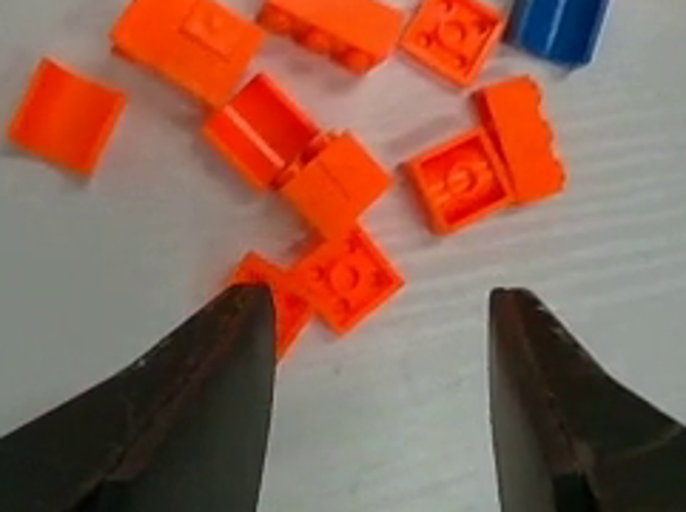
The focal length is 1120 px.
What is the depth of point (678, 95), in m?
0.229
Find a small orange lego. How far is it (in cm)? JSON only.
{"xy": [69, 115], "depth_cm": 19.4}
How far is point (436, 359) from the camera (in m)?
0.214
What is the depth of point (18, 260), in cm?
19.6
